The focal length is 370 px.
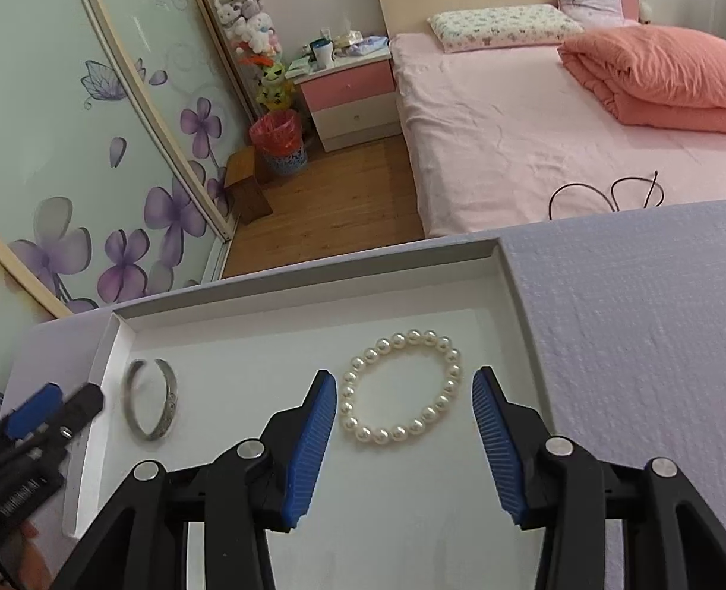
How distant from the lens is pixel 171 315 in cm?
27.6

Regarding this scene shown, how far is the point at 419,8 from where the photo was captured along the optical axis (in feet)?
4.60

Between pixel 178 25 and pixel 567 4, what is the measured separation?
6.236 ft

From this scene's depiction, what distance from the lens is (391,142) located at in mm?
1728

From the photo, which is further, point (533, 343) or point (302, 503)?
point (533, 343)

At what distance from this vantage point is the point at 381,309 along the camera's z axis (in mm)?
236

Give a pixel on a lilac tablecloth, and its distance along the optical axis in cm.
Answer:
(703,375), 14.3 cm

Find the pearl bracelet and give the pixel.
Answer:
(403, 388)

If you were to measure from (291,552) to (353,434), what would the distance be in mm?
79

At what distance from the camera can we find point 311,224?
151.4cm

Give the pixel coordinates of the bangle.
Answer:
(152, 400)

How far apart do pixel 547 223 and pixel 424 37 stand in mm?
1660

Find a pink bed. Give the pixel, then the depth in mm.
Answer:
[555, 138], 775 mm

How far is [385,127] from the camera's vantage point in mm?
1703

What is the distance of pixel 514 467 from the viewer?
7.1cm

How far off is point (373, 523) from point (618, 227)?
26.1 centimetres

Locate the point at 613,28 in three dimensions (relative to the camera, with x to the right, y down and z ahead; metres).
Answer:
(0.784, -0.874, 0.738)

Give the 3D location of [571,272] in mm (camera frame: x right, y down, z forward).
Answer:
(138, -15, 216)

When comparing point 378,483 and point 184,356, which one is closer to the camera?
point 378,483

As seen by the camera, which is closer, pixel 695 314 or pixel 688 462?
pixel 688 462

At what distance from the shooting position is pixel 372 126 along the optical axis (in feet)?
5.58
